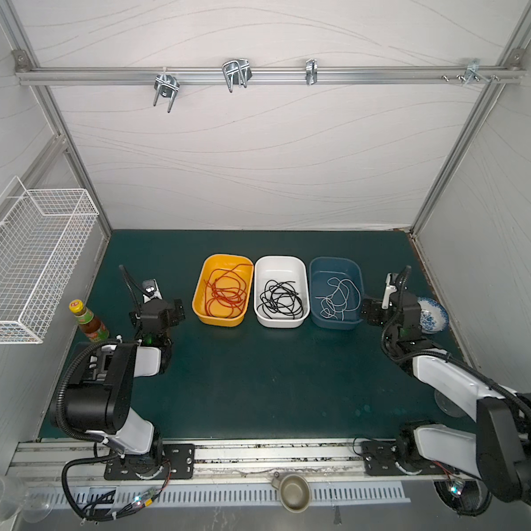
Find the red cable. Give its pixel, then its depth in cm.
(227, 292), 105.6 cm
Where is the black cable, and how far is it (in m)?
(278, 297), 1.024 m
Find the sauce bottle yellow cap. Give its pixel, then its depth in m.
(91, 326), 0.856 m
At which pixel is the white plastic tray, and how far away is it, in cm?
(282, 282), 106.7 cm
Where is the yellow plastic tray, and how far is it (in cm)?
(222, 289), 105.7 cm
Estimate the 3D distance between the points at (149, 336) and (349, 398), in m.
0.54
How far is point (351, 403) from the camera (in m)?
0.84
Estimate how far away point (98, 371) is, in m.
0.52
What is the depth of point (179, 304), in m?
0.89
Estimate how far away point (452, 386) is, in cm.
54.0
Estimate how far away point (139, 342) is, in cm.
64.3
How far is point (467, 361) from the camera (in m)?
0.93
